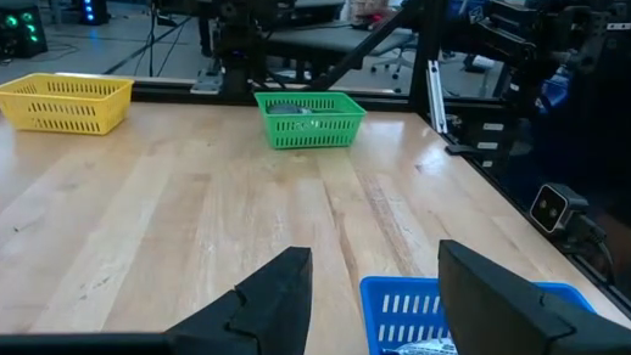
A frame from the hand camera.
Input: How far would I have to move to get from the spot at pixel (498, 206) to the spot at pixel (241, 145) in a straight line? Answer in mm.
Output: 371
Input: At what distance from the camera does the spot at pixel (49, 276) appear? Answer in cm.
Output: 33.2
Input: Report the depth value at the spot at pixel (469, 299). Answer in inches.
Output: 3.3
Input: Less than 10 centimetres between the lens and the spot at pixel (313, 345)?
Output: No.
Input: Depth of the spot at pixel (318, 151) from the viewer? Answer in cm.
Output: 60.1
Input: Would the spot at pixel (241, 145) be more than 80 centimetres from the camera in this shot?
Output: No.
